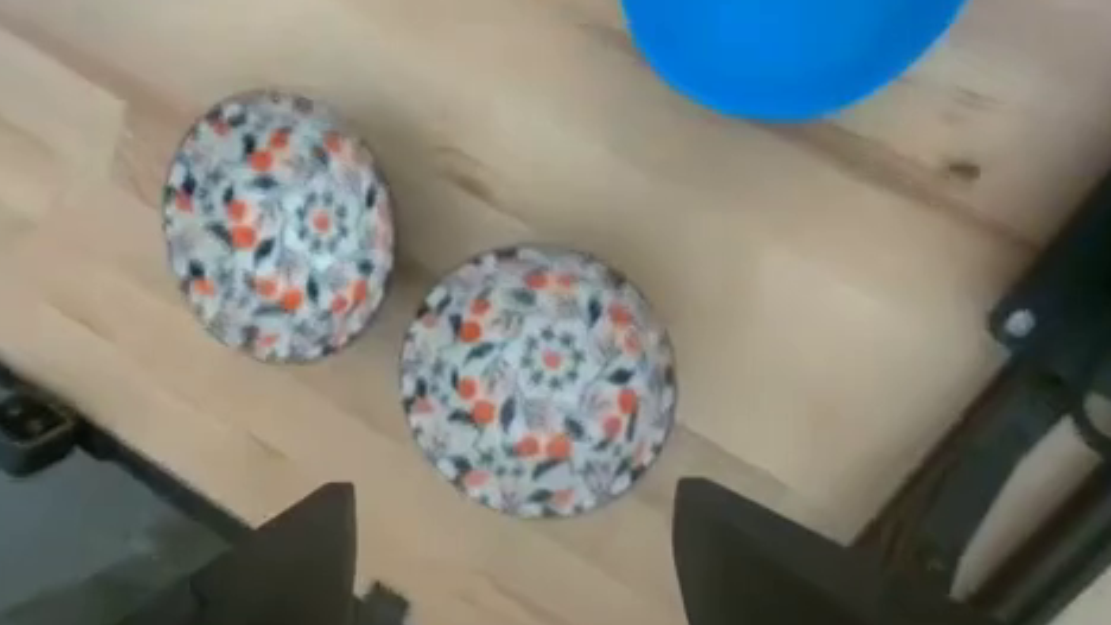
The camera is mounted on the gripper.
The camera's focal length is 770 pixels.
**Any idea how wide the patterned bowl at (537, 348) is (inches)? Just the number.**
4.6

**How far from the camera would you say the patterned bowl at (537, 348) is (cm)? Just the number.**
31.1

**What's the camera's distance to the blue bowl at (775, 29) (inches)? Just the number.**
12.0

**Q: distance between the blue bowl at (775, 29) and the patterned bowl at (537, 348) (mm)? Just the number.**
159

